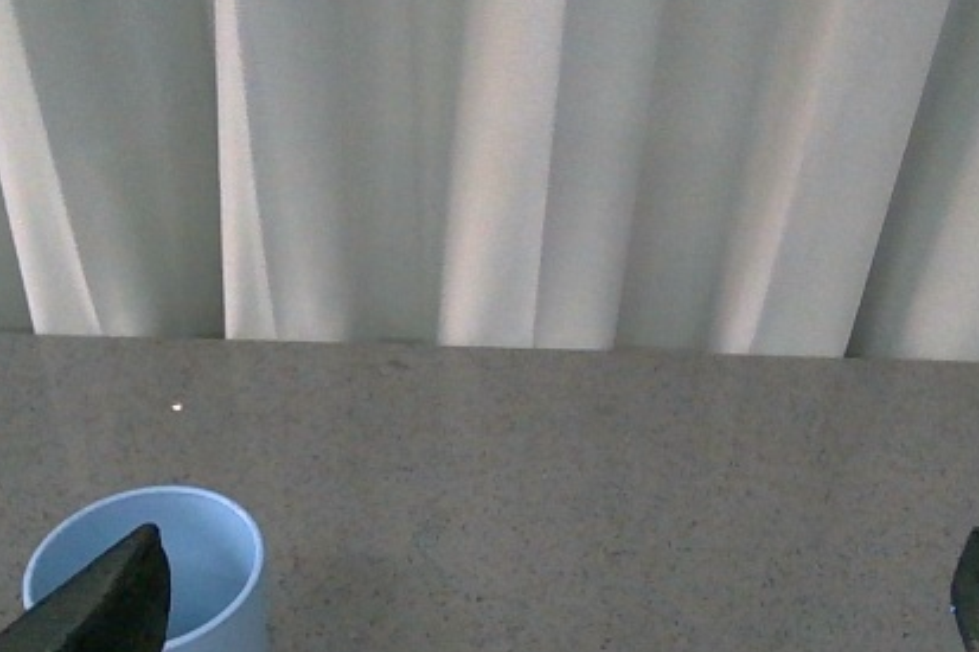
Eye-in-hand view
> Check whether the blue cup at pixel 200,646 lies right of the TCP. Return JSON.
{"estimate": false}
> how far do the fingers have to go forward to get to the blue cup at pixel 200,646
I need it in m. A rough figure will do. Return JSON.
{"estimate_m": 0.14}
